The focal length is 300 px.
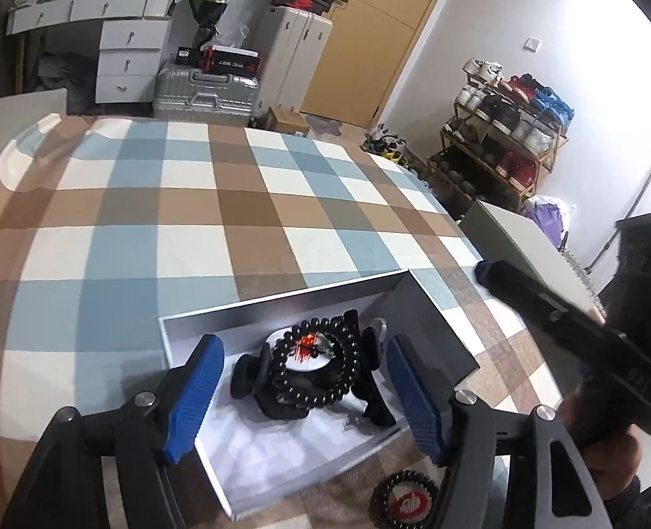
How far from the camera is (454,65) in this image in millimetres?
1653

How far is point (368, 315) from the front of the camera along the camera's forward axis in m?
0.252

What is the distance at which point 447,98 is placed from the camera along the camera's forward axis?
1777 millimetres

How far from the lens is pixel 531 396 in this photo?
277 mm

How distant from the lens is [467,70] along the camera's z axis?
130.6 cm

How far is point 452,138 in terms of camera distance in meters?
1.518

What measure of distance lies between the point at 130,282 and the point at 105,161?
19.9 cm

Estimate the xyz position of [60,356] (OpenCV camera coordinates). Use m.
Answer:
(-0.172, 0.061, 0.128)

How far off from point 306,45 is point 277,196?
4.538 feet

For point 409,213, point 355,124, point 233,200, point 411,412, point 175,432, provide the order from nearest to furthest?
point 175,432
point 411,412
point 233,200
point 409,213
point 355,124

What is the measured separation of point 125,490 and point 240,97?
56.14 inches

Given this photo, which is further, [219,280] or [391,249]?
[391,249]

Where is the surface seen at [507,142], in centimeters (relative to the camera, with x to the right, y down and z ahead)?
(99.2, -65.1, 127.7)

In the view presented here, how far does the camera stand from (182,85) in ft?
3.293

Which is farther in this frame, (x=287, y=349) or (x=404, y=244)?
(x=404, y=244)

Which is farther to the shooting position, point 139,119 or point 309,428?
point 139,119

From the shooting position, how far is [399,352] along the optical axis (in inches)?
3.95

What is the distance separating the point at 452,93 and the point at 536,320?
2.214m

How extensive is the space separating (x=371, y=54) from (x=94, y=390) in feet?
8.079

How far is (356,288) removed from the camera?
0.201m

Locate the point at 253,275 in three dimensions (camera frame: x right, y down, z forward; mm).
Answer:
(-61, 9, 247)

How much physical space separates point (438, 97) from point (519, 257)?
1931mm

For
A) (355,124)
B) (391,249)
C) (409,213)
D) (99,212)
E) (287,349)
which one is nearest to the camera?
(287,349)
